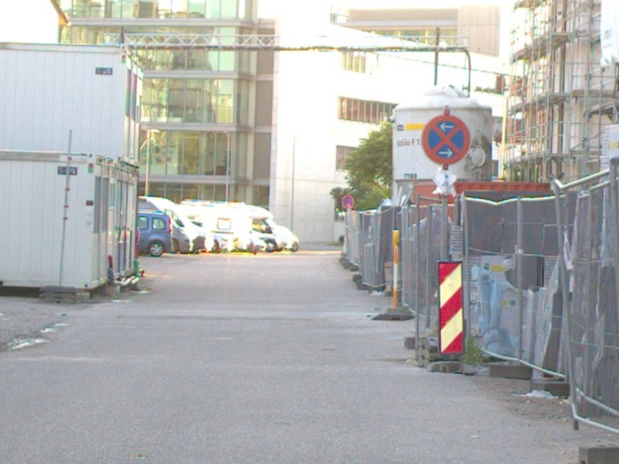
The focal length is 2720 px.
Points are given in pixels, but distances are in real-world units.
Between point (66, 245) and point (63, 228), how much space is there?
37 cm

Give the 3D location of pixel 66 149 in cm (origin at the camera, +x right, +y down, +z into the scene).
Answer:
(-504, -170, 5658)

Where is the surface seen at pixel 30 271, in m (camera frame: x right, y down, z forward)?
(-5.79, 0.81, 56.63)

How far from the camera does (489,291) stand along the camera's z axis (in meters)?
34.3

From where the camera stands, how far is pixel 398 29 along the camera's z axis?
7473 cm

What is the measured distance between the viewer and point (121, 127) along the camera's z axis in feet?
218

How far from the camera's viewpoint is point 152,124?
66.4 metres

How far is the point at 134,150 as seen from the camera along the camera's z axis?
61.2 metres

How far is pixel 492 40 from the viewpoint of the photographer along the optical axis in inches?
2932

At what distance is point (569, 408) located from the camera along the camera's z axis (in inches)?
936

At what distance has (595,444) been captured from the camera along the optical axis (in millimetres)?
19730

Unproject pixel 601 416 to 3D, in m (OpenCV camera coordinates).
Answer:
(2.31, 1.45, 21.49)

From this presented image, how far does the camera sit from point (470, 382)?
27.5 m
